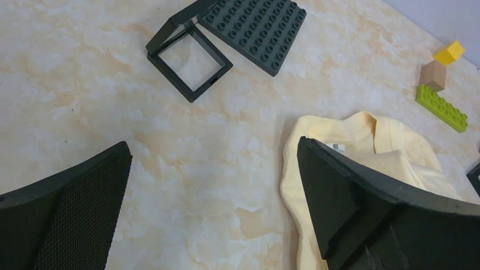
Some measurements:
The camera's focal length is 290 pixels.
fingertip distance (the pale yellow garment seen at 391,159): 21.6 cm
